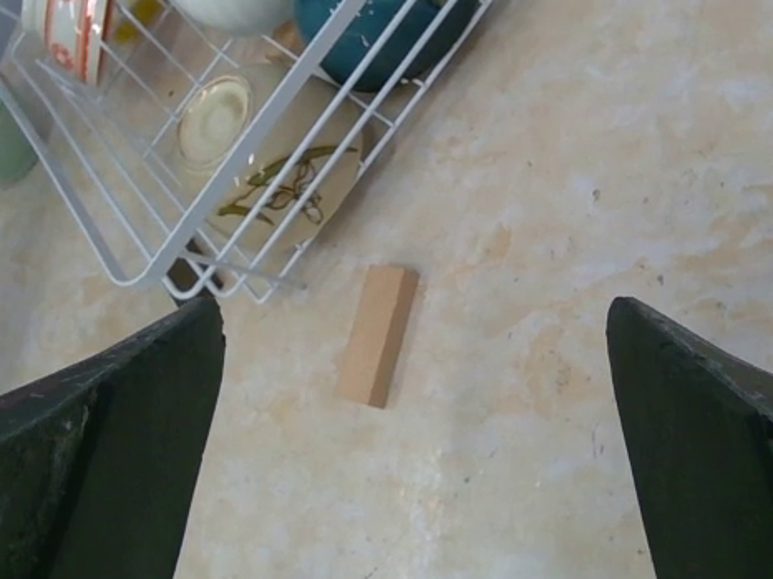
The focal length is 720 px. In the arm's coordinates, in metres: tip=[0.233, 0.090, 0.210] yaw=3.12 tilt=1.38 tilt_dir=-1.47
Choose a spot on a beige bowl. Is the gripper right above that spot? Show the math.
Beige bowl: at (224, 105)
Where the gripper would land: (667, 449)
Error right in the image ≈ -0.194 m
Error up in the image ≈ 0.188 m
Image right, in the arm's axes = (cos(yaw), sin(yaw)) = (cos(3.12), sin(3.12)) = (-1.000, 0.022)
Image up, in the arm's axes = (-sin(yaw), cos(yaw)) = (-0.022, -1.000)
Move = error right × image right + error up × image up = -0.194 × (-1.000, 0.022) + 0.188 × (-0.022, -1.000) = (0.190, -0.192) m
Target = tip + move = (0.233, 0.090) + (0.190, -0.192) = (0.423, -0.102) m
Distance to move = √(0.190² + (-0.192)²) = 0.270 m
Lined up (within 0.02 m)? 0.270 ≥ 0.02, so no
